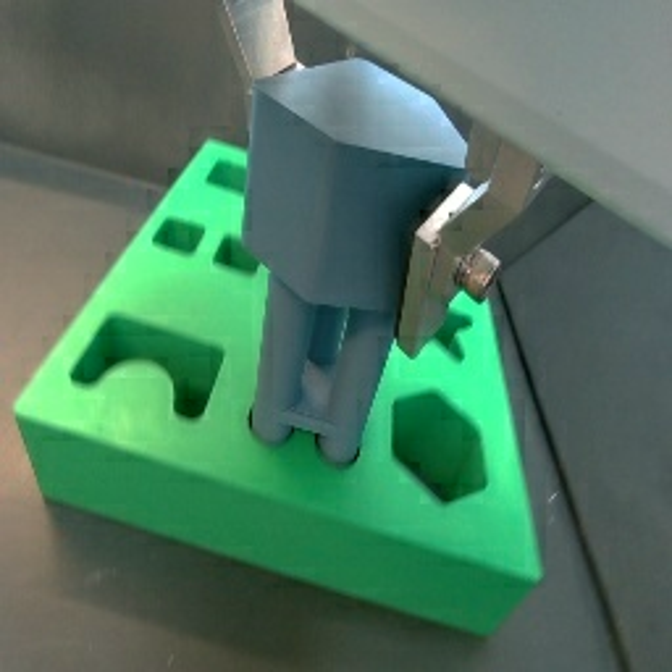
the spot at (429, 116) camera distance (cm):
14
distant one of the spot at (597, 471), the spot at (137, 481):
spot at (597, 471)
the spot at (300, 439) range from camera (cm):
19
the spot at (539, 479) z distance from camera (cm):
27
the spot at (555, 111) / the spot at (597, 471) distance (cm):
25
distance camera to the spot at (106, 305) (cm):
21
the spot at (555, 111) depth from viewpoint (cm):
7
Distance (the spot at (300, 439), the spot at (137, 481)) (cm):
7
